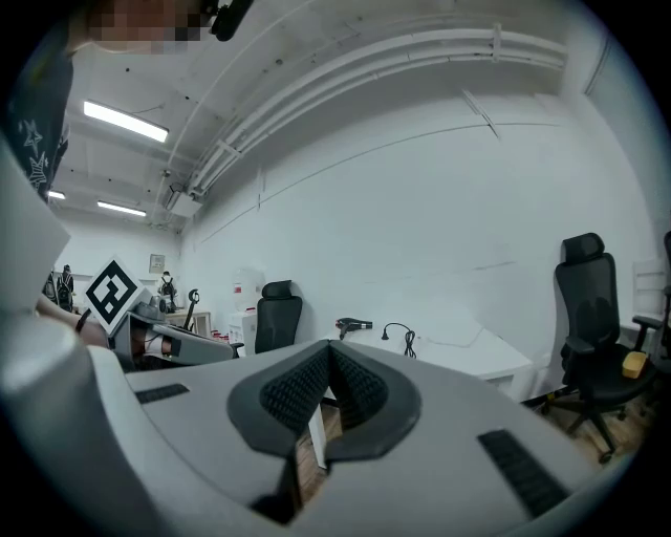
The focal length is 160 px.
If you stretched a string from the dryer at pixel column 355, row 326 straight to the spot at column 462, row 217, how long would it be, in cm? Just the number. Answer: 98.8
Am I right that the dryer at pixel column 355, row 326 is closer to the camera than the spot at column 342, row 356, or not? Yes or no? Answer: No
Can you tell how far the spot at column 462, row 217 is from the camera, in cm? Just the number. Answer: 83.7
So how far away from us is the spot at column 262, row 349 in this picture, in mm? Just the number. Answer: 1232
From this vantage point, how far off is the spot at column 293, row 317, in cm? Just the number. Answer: 123.9
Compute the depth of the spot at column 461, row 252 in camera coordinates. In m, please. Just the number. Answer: 0.833
